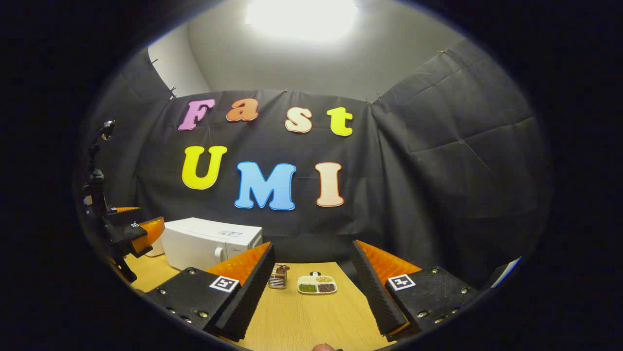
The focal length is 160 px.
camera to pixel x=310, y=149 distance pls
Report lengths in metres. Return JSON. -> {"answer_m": 0.981}
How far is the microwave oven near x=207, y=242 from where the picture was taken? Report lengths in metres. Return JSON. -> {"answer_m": 0.419}
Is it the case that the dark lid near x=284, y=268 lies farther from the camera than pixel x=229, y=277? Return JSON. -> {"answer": true}
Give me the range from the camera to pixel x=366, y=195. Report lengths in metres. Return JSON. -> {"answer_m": 0.947}
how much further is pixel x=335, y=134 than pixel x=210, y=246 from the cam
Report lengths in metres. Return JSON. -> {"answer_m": 0.624}
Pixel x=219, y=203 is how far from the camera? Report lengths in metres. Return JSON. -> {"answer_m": 0.784}
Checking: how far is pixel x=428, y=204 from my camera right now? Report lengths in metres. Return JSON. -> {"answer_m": 0.622}
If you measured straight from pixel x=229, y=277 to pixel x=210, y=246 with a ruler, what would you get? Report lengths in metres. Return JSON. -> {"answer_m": 0.503}
